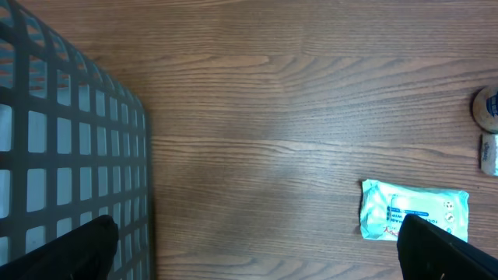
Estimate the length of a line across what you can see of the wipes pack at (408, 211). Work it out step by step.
Physical size ≈ 12.7 cm
Edges: (361, 209), (468, 214)
Size in pixels = √((468 − 361)² + (214 − 209)²) = 107 px
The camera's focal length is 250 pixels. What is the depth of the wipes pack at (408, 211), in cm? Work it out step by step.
Depth = focal length × physical size ÷ size in pixels = 250 × 12.7 ÷ 107 = 29.7 cm
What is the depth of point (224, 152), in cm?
36.0
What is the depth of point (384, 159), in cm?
33.9
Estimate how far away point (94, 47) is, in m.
0.390
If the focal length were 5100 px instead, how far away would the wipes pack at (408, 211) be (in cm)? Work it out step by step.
Depth = focal length × physical size ÷ size in pixels = 5100 × 12.7 ÷ 107 = 605.3 cm
